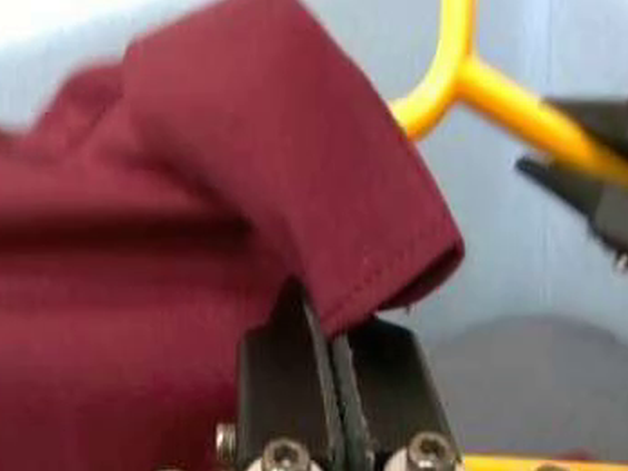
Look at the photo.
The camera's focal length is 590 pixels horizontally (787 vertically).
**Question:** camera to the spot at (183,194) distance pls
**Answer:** Roughly 13.4 cm.

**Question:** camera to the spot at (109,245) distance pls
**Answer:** Roughly 13.6 cm.

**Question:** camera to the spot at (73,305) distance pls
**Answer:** Roughly 13.4 cm.

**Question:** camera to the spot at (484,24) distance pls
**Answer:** Roughly 58.6 cm.

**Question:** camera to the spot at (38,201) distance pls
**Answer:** Roughly 13.0 cm.

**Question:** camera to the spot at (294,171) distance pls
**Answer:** Roughly 12.3 cm.

